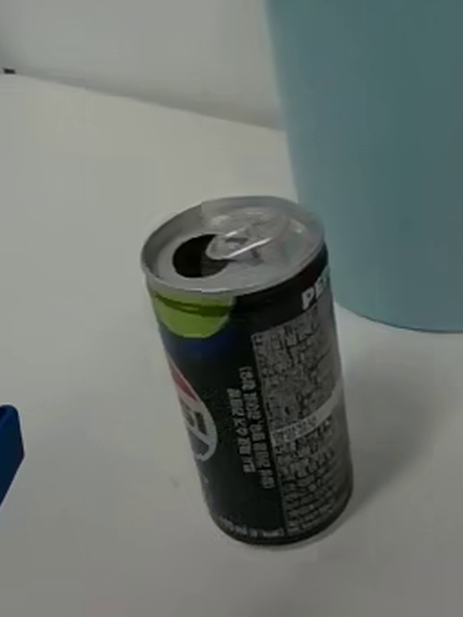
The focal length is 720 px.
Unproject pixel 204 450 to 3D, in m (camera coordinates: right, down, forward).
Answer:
(-0.008, 0.042, 0.224)

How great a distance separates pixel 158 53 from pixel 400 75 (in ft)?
1.318

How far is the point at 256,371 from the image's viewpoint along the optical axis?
0.197 metres

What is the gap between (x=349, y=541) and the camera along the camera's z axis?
0.239 m

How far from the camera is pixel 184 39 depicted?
22.50 inches

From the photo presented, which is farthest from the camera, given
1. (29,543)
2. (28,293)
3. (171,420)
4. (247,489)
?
(28,293)

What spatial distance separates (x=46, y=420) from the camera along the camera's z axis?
313mm

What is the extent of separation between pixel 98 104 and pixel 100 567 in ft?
1.617

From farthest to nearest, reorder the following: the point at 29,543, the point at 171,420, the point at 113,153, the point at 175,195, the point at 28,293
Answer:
the point at 113,153 → the point at 175,195 → the point at 28,293 → the point at 171,420 → the point at 29,543

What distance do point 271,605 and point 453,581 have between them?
55mm

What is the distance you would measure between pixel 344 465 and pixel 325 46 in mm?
152

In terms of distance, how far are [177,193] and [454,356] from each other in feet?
0.773

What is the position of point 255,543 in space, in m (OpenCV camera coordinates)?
(0.008, 0.075, 0.242)

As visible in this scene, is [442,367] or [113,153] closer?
[442,367]

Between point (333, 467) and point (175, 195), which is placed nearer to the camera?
point (333, 467)

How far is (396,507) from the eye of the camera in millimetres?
245

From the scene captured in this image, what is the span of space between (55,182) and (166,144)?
0.089m

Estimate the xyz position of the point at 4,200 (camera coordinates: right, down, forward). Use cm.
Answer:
(-15.9, -7.7, 50.7)

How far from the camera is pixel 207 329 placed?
0.623 feet

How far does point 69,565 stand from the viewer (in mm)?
252

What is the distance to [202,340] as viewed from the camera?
0.193 meters

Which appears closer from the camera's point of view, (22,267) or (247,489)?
(247,489)

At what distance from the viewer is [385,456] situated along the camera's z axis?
10.40 inches
